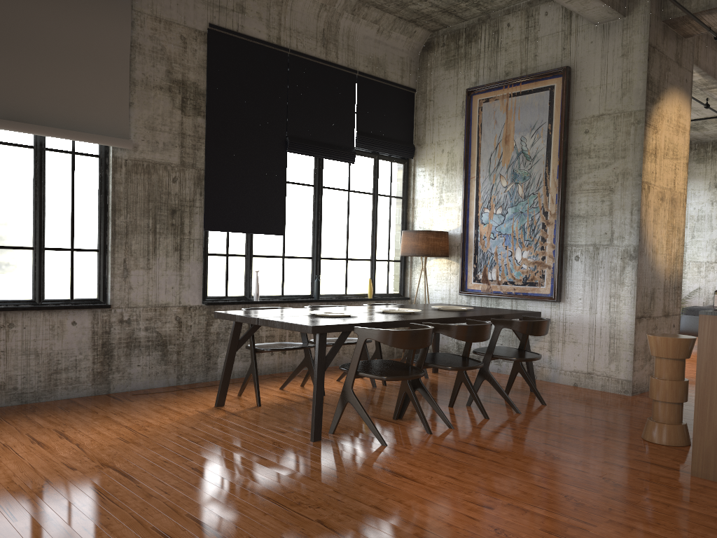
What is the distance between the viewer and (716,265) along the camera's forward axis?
17.1 meters

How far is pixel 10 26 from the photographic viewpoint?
6.06 m

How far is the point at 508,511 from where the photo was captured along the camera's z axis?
12.9 feet

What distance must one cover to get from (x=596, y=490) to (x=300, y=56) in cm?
669

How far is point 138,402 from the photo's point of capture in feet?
21.6

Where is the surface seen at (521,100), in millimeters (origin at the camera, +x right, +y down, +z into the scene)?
(2284, -2644, 8708)

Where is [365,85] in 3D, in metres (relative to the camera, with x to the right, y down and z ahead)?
(0.10, -3.08, 9.41)

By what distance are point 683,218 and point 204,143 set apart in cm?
650

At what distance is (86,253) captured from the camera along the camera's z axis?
6.80m

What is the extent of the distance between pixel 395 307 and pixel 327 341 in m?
0.96

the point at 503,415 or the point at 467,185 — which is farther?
the point at 467,185

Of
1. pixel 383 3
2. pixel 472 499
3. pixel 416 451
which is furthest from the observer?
pixel 383 3

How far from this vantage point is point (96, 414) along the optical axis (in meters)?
6.04

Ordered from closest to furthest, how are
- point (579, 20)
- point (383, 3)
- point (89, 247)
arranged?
point (89, 247)
point (579, 20)
point (383, 3)

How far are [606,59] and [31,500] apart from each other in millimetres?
7799

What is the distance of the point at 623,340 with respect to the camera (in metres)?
7.74

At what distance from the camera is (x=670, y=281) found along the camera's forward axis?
8.35 meters

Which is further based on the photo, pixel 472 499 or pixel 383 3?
pixel 383 3

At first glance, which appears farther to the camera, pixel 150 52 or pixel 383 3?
pixel 383 3

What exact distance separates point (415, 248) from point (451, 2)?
3.51 m

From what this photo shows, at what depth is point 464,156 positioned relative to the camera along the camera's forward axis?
9.35 m

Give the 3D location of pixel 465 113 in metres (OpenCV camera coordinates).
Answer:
(1.61, -2.64, 9.32)

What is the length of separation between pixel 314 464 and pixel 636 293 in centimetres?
491
